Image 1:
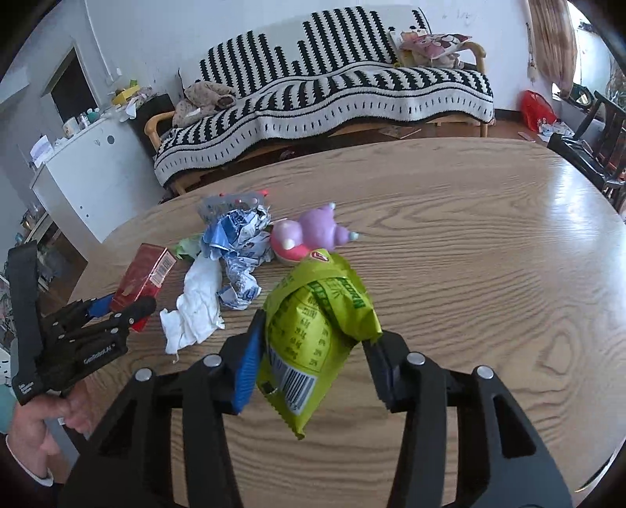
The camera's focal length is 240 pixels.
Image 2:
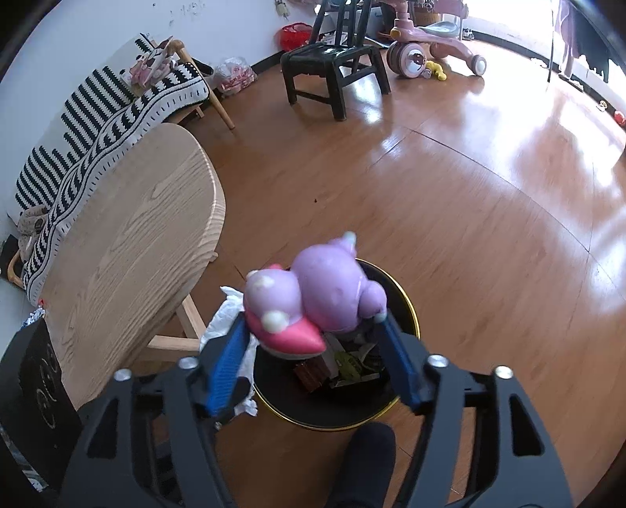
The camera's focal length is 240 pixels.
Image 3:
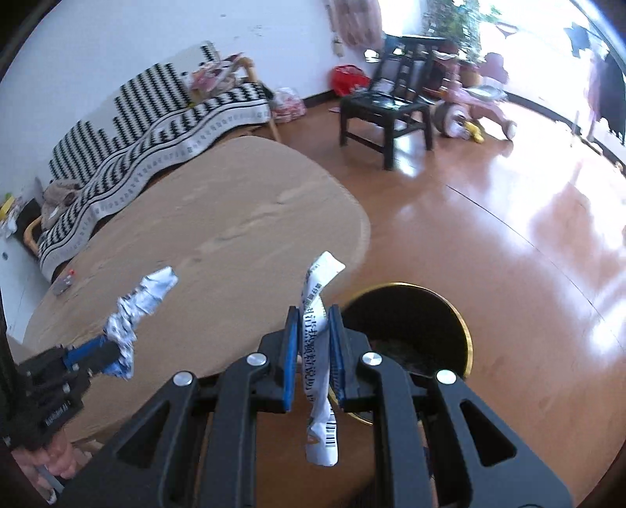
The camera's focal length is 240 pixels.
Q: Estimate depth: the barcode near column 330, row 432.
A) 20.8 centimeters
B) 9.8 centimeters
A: B
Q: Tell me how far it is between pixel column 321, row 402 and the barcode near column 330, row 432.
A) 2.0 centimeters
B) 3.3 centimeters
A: A
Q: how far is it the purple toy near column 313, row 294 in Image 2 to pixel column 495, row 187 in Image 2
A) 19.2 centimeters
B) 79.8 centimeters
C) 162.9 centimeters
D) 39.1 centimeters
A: B
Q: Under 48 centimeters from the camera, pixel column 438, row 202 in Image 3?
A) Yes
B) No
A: B
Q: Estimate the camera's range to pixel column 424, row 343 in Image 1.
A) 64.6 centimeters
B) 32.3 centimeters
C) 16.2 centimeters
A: C
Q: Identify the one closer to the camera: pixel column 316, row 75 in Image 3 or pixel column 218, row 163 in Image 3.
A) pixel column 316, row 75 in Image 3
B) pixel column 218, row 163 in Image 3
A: B
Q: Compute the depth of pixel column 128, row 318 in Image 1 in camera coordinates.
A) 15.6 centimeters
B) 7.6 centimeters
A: A
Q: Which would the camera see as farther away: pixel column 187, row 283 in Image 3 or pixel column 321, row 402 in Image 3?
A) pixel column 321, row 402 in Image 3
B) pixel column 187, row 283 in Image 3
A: B
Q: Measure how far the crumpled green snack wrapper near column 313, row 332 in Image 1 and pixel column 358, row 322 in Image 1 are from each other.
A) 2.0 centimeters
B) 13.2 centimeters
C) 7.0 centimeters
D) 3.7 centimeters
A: A
